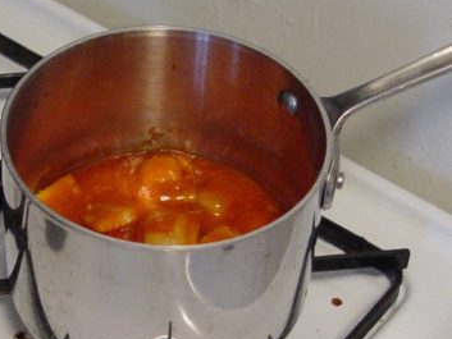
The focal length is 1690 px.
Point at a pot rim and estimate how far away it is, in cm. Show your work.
Location: (150, 247)
Edges: (1, 127), (332, 152)
Span in the image = sqrt((332 - 1)^2 + (152 - 127)^2) = 332 px
Actual span: about 17.2 cm
Depth = focal length * actual span / span in the image = 1690 * 17.2 / 332 = 87.6 cm
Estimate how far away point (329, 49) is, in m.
1.069
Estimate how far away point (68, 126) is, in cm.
100.7
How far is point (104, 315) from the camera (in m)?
0.878
